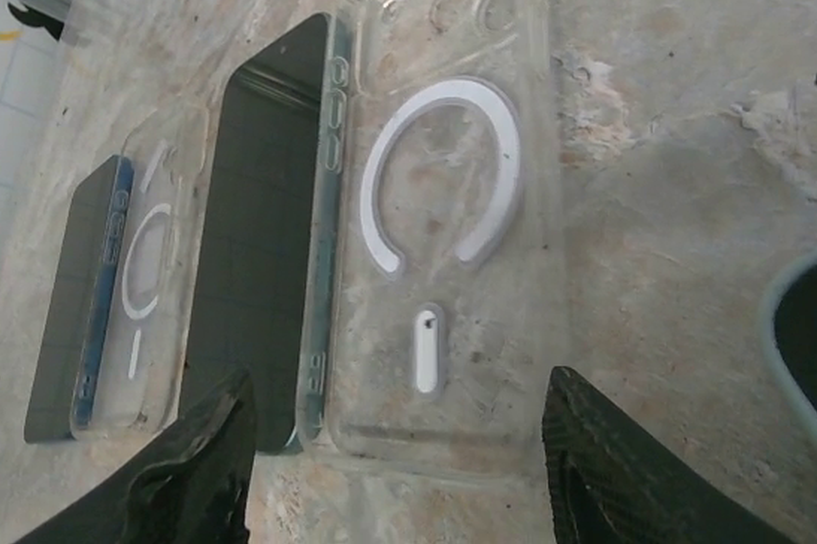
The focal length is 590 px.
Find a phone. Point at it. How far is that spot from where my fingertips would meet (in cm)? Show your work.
Where the fingertips would meet: pixel (402, 401), depth: about 9.5 cm
Phone: pixel (76, 322), depth: about 29.0 cm
Ahead = object depth - fingertip depth = 29.0 - 9.5 = 19.5 cm
Right of the fingertips: about -15.9 cm
Down from the fingertips: about 3.2 cm
Straight-line distance = sqrt(ahead^2 + right^2 + down^2) = sqrt(19.5^2 + (-15.9)^2 + 3.2^2) = 25.4 cm
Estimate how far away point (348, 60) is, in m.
0.202
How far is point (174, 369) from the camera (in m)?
0.226
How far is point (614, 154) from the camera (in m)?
0.124
